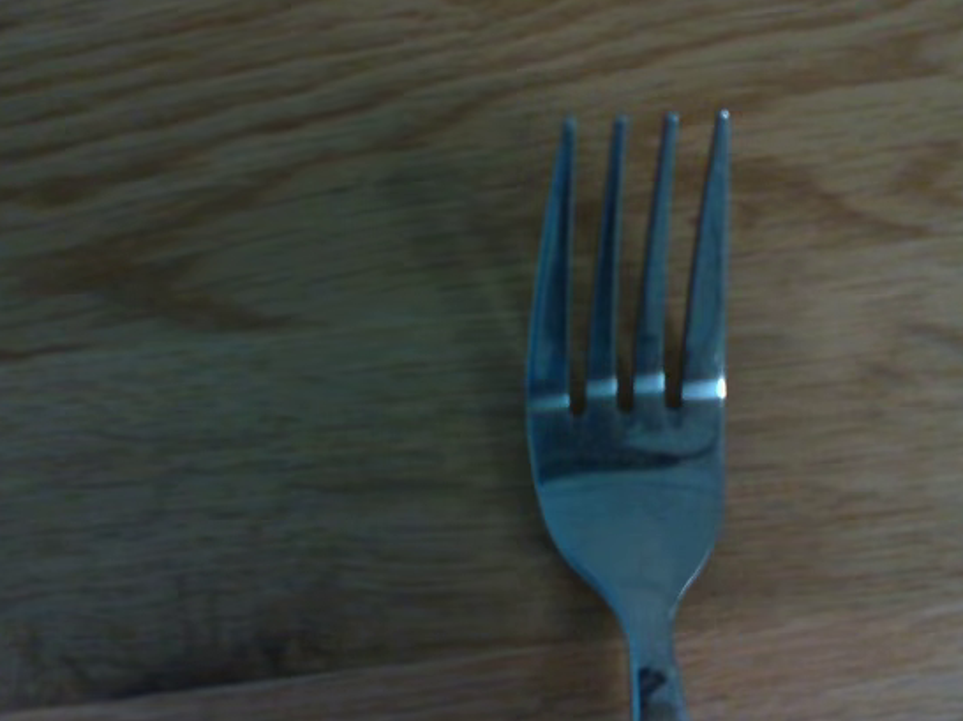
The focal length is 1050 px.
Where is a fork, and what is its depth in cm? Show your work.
Location: (628, 483)
Endpoints: (532, 454), (722, 457)
Apparent size = √((722 - 532)² + (457 - 454)²) = 190 px
Real size ≈ 2.6 cm
Depth = focal length × real size / apparent size = 1050 × 2.6 / 190 = 14.4 cm
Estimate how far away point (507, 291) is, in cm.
15.5
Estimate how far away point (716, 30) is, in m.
0.158
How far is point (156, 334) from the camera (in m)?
0.156
